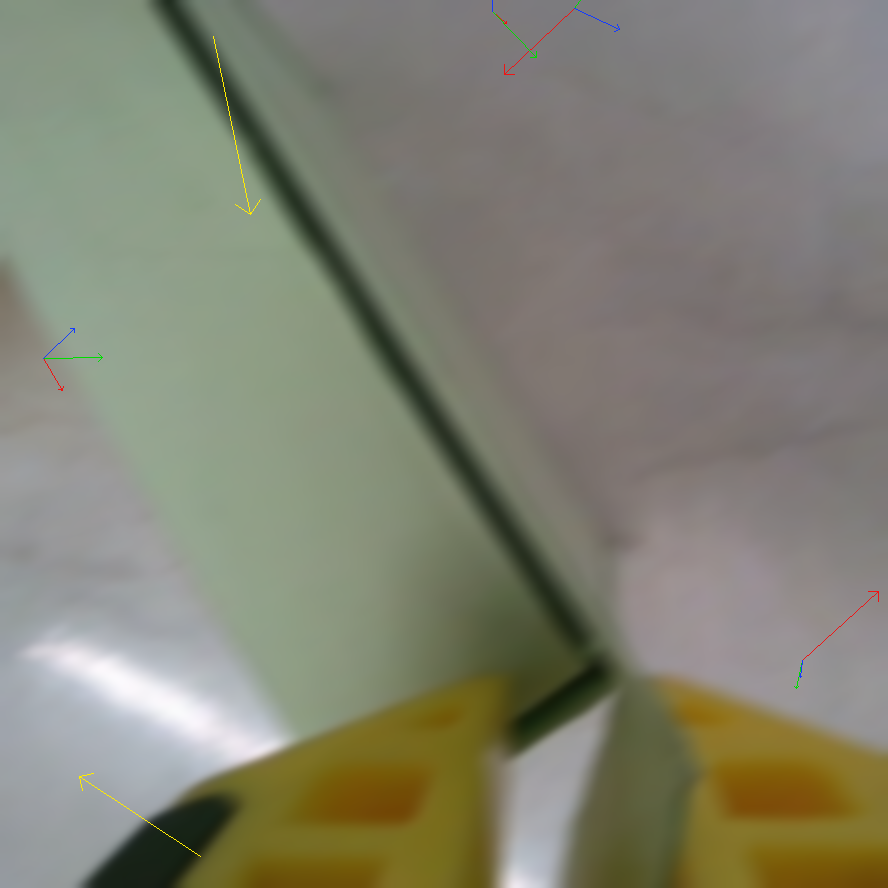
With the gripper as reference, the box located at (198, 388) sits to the left.
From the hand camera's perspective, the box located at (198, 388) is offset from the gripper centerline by 3.3 cm up.
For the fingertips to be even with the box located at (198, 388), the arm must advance 2.3 cm.
